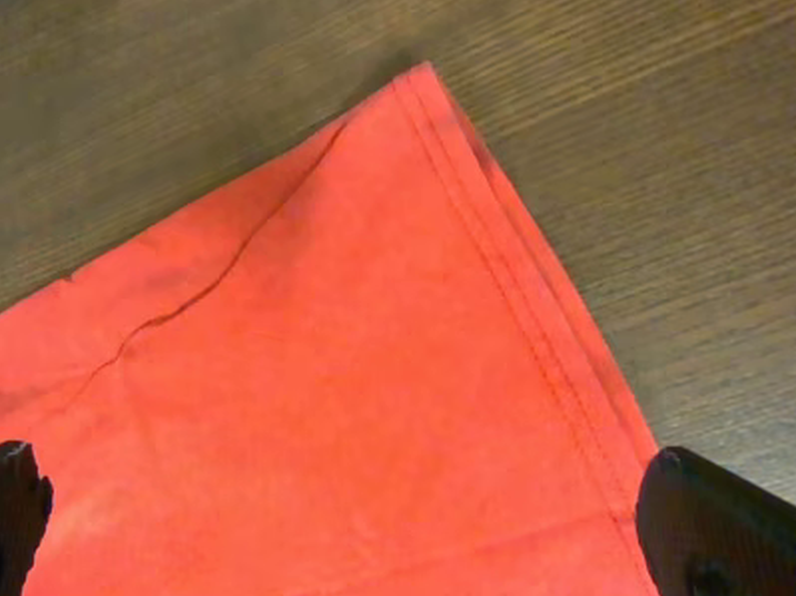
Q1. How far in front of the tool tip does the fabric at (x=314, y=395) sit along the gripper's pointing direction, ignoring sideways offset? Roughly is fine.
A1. 11 cm in the pointing direction.

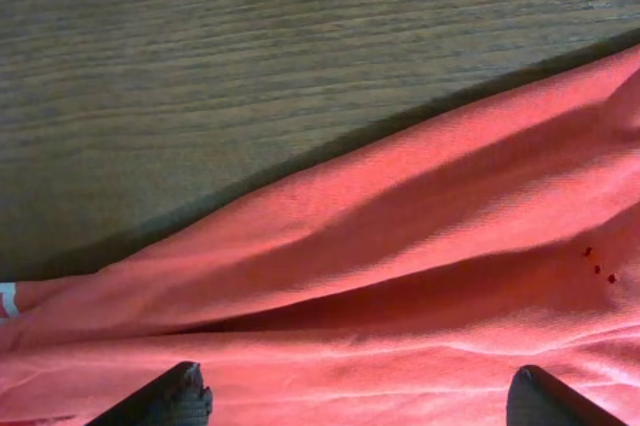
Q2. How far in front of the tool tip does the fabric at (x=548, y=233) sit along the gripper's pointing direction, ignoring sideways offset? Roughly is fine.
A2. 9 cm in the pointing direction.

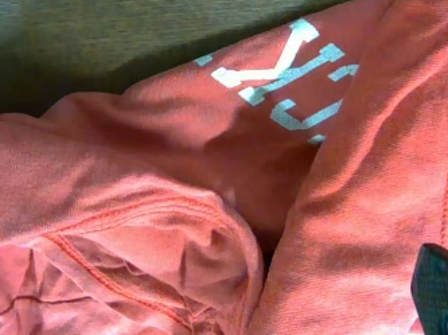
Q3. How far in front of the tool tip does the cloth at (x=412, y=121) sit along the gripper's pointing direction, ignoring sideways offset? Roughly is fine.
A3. 6 cm in the pointing direction.

